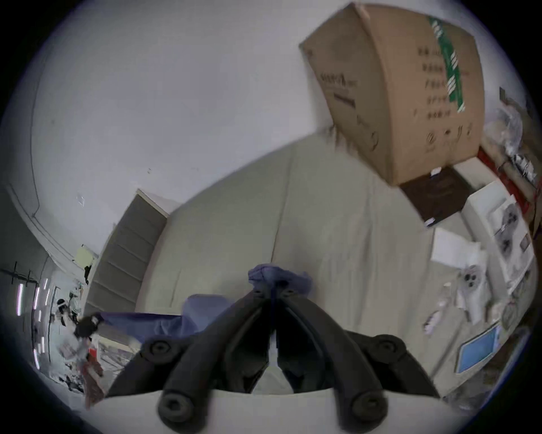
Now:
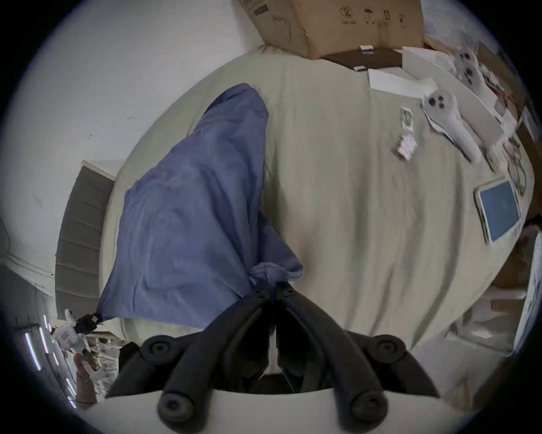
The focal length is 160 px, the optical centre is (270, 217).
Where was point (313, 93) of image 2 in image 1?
[391, 256]
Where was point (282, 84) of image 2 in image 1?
[367, 230]
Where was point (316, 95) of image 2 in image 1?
[392, 260]
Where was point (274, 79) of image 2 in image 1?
[359, 215]
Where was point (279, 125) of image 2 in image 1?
[363, 289]
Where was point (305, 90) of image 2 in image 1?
[385, 249]
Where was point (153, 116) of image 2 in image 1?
[219, 173]
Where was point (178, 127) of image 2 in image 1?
[259, 221]
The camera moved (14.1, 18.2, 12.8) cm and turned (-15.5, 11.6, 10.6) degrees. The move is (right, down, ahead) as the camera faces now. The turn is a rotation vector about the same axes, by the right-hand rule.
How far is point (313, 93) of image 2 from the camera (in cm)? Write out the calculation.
Same point in image 1: (391, 256)
Lens distortion: too large to triangulate
Depth ≈ 23.0 cm
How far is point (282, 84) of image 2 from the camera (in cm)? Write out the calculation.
Same point in image 1: (367, 230)
Lens distortion: too large to triangulate
Depth ≈ 27.6 cm
